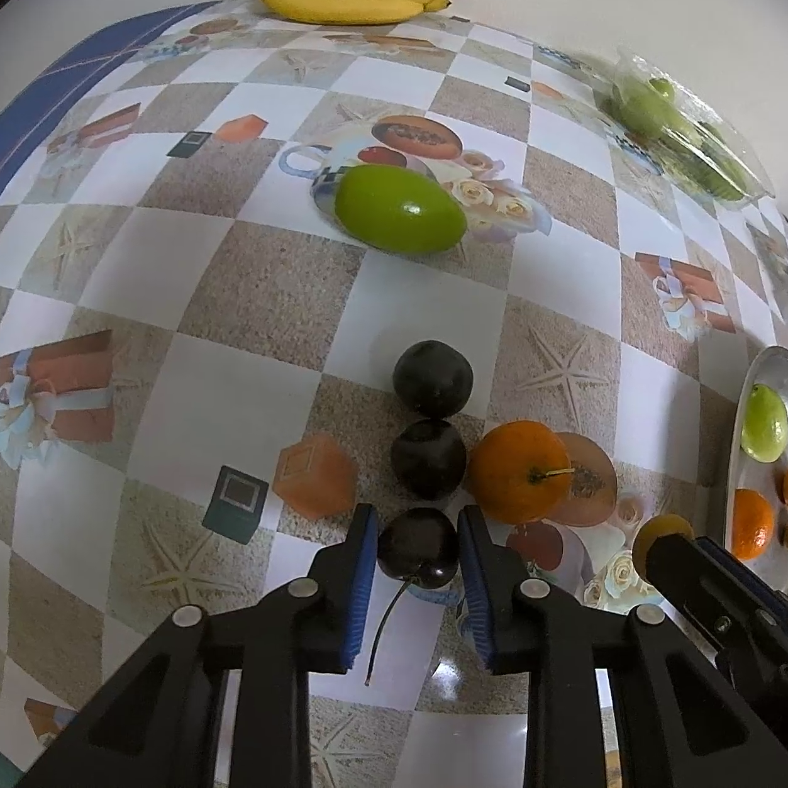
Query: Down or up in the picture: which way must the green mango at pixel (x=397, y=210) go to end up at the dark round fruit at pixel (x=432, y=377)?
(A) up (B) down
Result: B
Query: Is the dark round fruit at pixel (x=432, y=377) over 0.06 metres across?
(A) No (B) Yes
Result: A
